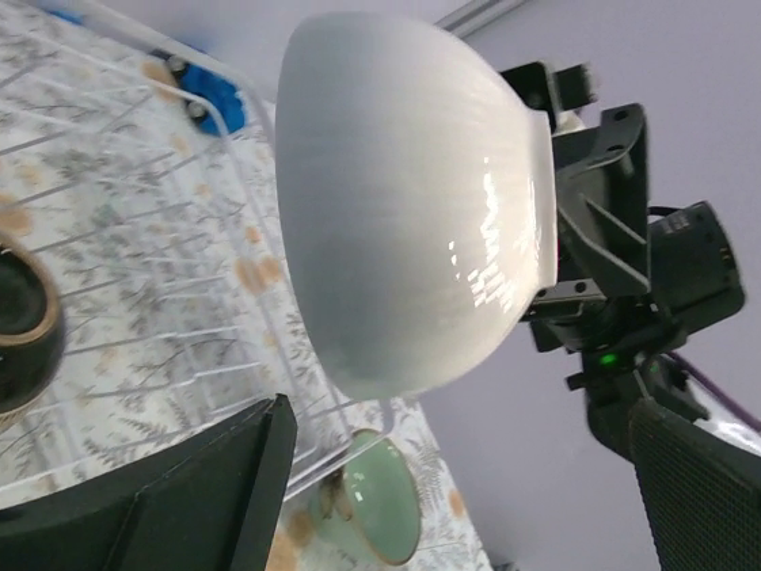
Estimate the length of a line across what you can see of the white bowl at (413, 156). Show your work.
Real span ≈ 7.3 cm
Edges: (281, 211), (554, 190)
Span in the image = sqrt((554 - 281)^2 + (211 - 190)^2) = 274 px
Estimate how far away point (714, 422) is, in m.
0.370
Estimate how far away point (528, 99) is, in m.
0.330
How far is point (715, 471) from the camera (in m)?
0.096
